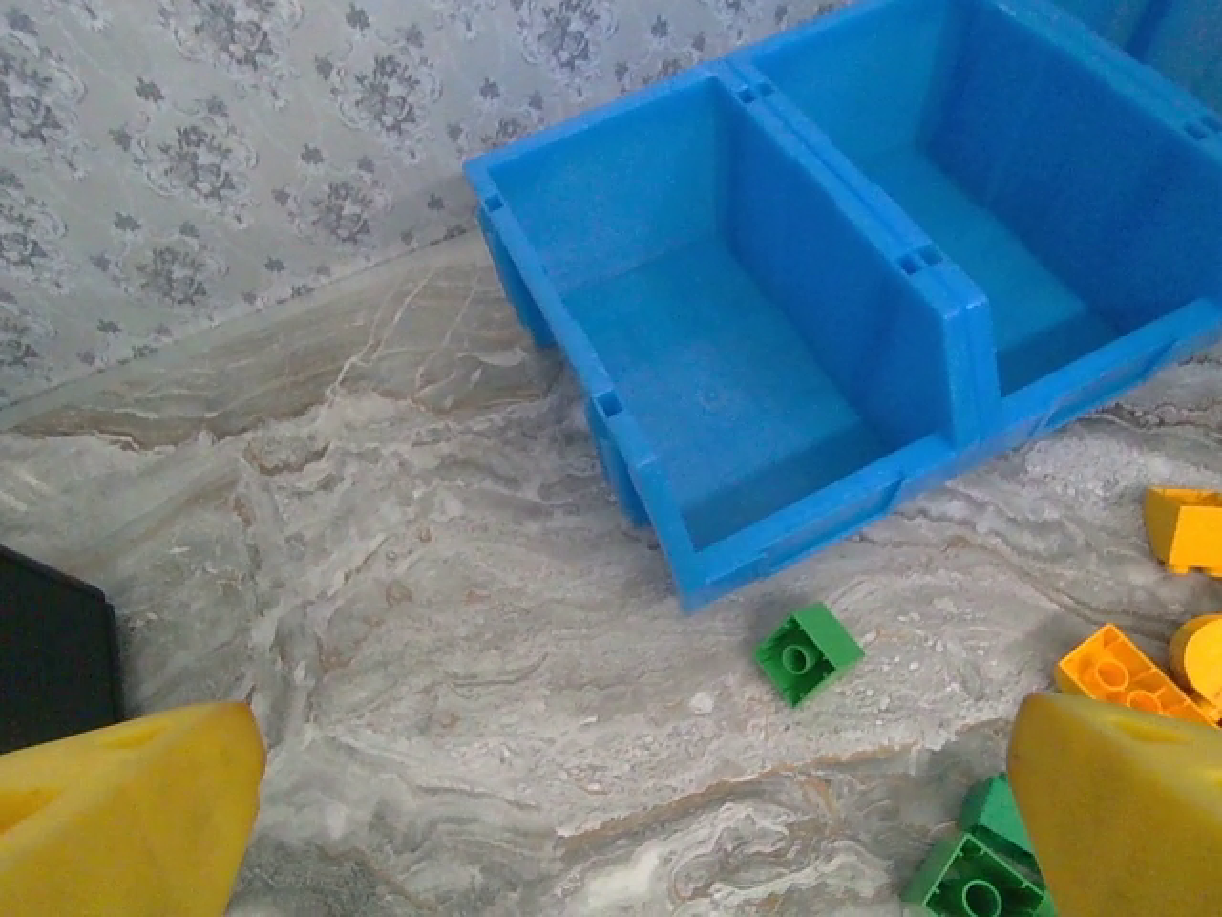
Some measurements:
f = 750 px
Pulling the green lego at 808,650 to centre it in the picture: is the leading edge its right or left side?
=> left
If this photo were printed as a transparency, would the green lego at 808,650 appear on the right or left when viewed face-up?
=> right
